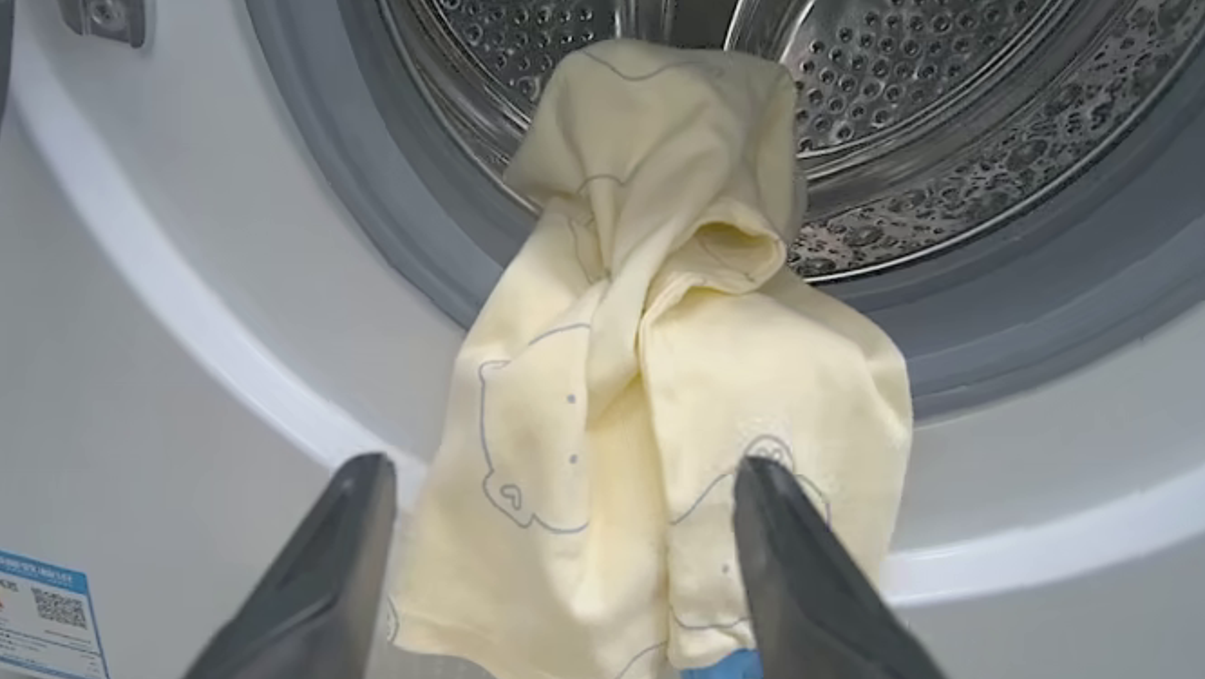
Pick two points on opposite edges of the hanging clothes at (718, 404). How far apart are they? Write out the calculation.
Actual size ≈ 15.5 cm
Edges: (472, 329), (907, 463)
Size in pixels = √((907 - 472)² + (463 - 329)²) = 455 px
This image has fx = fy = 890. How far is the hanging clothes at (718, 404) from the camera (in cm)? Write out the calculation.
Depth = focal length · actual size / size in pixels = 890 · 15.5 / 455 = 30.3 cm
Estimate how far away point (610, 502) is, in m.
0.291
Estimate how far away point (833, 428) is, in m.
0.297
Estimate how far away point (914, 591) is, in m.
0.343
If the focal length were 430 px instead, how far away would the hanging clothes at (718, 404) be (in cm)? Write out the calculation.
Depth = focal length · actual size / size in pixels = 430 · 15.5 / 455 = 14.6 cm
